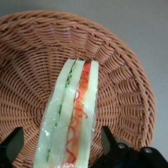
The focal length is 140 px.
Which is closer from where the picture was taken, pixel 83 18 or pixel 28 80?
pixel 83 18

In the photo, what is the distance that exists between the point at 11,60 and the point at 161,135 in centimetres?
28.9

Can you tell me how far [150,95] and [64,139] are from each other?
12.2 centimetres

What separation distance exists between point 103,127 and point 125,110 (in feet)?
0.275

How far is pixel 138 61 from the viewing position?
0.558ft

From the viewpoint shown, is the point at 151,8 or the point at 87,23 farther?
the point at 151,8

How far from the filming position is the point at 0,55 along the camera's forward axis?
19.4cm

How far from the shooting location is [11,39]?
18.3cm

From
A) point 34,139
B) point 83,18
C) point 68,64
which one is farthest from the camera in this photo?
point 34,139

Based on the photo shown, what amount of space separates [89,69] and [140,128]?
0.355 feet

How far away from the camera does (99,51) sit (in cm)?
18.9

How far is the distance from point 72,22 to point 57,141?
0.430 feet

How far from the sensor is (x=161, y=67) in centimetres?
22.6

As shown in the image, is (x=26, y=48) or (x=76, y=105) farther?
(x=26, y=48)

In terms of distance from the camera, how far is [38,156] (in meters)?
0.115

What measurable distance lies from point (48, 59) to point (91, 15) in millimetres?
96

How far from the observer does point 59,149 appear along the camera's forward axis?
117mm

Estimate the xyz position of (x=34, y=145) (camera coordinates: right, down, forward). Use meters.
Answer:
(-0.087, 0.108, 0.234)

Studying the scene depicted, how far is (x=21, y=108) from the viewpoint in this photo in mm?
222

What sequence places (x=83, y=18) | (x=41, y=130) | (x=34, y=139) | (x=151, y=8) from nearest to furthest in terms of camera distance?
1. (x=41, y=130)
2. (x=83, y=18)
3. (x=151, y=8)
4. (x=34, y=139)

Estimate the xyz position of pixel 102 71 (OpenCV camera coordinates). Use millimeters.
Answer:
(28, -19, 212)

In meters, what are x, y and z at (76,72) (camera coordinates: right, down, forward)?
(-0.009, -0.014, 0.176)

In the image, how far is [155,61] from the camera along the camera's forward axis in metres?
0.225
